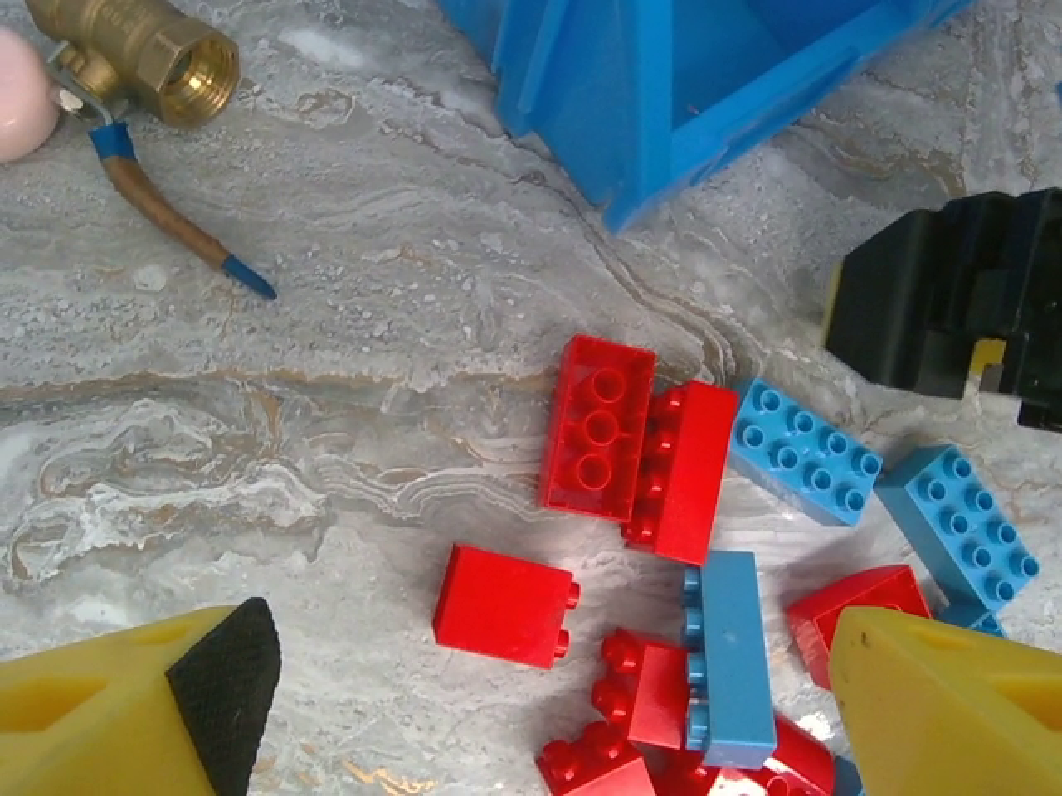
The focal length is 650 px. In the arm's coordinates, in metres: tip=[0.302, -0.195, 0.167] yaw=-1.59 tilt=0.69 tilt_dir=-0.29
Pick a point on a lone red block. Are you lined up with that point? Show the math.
Lone red block: at (503, 606)
Going straight down, the gripper lands at: (468, 586)
Gap right in the picture ≈ 0.012 m
Gap up in the picture ≈ -0.007 m
Picture right, in the arm's axes = (cos(yaw), sin(yaw)) = (cos(-1.59), sin(-1.59)) = (-0.019, -1.000)
Picture up, in the arm's axes = (-sin(yaw), cos(yaw)) = (1.000, -0.019)
Move = gap right × picture right + gap up × picture up = 0.012 × (-0.019, -1.000) + (-0.007) × (1.000, -0.019) = (-0.007, -0.012) m
Target = tip + move = (0.302, -0.195) + (-0.007, -0.012) = (0.295, -0.207) m
Length of the move = √((-0.007)² + (-0.012)²) = 0.014 m
Lined up (within 0.02 m)? 0.014 < 0.02, so yes
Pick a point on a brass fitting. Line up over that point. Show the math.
Brass fitting: at (141, 50)
Going straight down, the gripper lands at: (468, 586)
Gap right in the picture ≈ -0.112 m
Gap up in the picture ≈ 0.171 m
Picture right, in the arm's axes = (cos(yaw), sin(yaw)) = (cos(-1.59), sin(-1.59)) = (-0.019, -1.000)
Picture up, in the arm's axes = (-sin(yaw), cos(yaw)) = (1.000, -0.019)
Move = gap right × picture right + gap up × picture up = -0.112 × (-0.019, -1.000) + 0.171 × (1.000, -0.019) = (0.173, 0.109) m
Target = tip + move = (0.302, -0.195) + (0.173, 0.109) = (0.475, -0.086) m
Length of the move = √(0.173² + 0.109²) = 0.204 m
Lined up before moving (within 0.02 m)? 0.204 ≥ 0.02, so no
